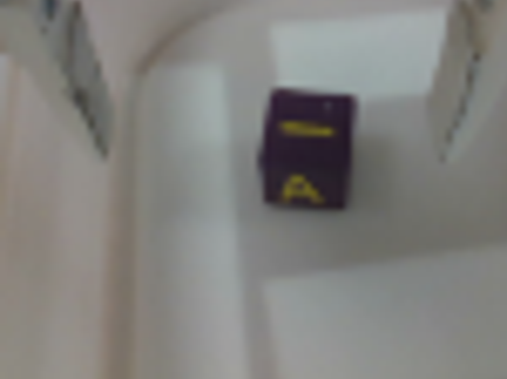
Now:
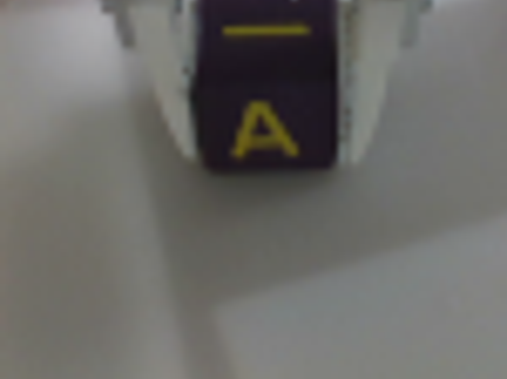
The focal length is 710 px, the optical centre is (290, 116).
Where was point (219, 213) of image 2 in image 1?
[270, 220]
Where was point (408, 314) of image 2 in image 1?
[373, 300]
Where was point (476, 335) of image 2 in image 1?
[410, 318]
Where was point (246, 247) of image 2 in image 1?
[283, 244]
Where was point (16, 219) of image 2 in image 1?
[151, 208]
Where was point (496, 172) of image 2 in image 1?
[450, 217]
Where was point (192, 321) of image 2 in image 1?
[246, 285]
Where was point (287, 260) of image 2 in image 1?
[306, 256]
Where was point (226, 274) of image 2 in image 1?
[269, 259]
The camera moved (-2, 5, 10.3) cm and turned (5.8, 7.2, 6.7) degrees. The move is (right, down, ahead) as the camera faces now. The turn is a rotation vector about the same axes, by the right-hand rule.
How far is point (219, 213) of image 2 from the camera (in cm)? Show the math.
Same point in image 1: (270, 220)
Lens distortion: small
With the camera's turn undone = (270, 220) rotated by (-5.8, -7.2, -6.7) degrees = (196, 303)
Parallax in y = 303 - 213 = 90 px
Pixels from centre = 303 - 116 = 187 px
Depth = (focal length × move down - pixels from centre × move ahead) / parallax = (710 × 5 - 187 × 10.3) / 90 = (3550 - 1926.1) / 90 = 1623.9 / 90 = 18.0 cm
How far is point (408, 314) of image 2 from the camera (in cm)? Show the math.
Same point in image 1: (373, 300)
Lens distortion: small
With the camera's turn undone = (373, 300) rotated by (-5.8, -7.2, -6.7) degrees = (310, 371)
Parallax in x = 310 - 408 = -98 px
Pixels from centre = 310 - 290 = 20 px
Depth = (focal length × move right - pixels from centre × move ahead) / parallax = (710 × (-2) - 20 × 10.3) / (-98) = (-1420 - 206) / (-98) = -1626 / (-98) = 16.6 cm
